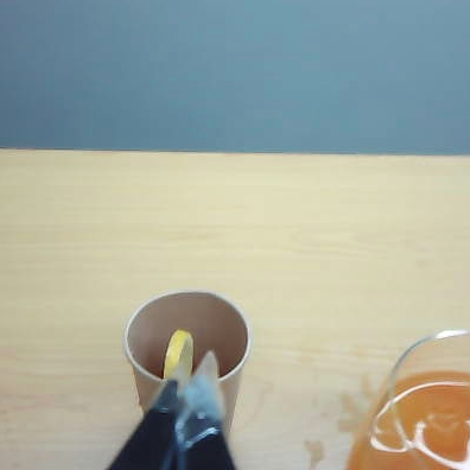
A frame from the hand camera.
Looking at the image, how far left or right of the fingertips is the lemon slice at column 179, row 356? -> 2.0 centimeters to the left
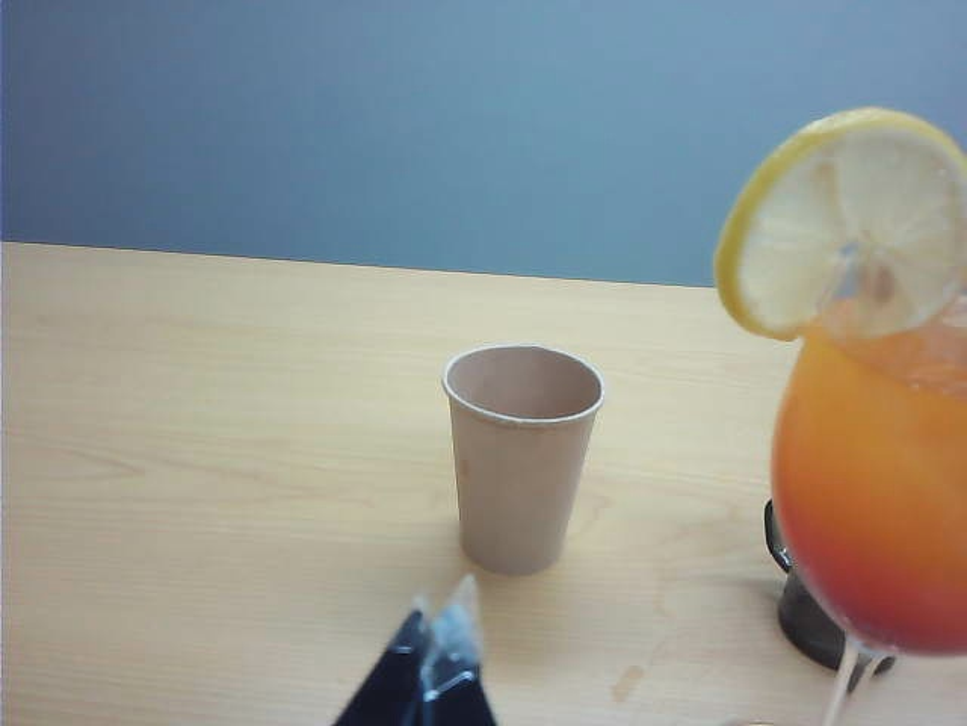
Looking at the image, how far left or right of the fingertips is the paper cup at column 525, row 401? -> 2.2 centimeters to the right
